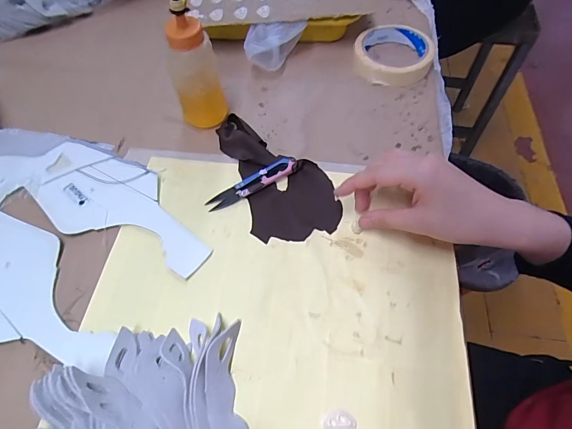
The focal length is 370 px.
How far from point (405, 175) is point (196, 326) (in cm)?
21.4

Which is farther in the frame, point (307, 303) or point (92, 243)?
point (92, 243)

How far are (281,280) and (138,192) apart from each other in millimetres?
174

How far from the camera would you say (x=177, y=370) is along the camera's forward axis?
26.9 centimetres

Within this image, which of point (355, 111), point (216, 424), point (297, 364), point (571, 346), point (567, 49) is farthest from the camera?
point (567, 49)

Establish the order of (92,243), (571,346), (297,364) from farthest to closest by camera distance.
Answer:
1. (571,346)
2. (92,243)
3. (297,364)

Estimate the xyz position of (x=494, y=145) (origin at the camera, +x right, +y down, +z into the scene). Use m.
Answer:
(0.721, -0.238, 1.286)

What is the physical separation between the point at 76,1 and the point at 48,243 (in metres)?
0.398

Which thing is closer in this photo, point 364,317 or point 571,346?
point 364,317

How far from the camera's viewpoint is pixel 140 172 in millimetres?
385

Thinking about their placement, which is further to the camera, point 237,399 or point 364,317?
point 364,317

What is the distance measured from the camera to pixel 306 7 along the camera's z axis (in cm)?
46.6

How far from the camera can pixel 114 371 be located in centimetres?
27.7

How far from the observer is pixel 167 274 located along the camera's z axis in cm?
33.3

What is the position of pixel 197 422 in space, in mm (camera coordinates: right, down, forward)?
(-61, 143, 256)

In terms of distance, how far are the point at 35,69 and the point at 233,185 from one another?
12.74 inches

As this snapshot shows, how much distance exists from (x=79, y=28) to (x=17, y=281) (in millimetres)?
401

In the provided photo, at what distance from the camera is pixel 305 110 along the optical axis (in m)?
0.439

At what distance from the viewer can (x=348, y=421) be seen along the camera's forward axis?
27.1 centimetres

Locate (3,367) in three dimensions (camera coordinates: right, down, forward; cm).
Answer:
(-22.5, 12.1, 29.5)

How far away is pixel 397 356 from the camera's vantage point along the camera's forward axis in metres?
0.294

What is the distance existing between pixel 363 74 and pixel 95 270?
372 mm

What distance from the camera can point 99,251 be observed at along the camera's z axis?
34.8 cm
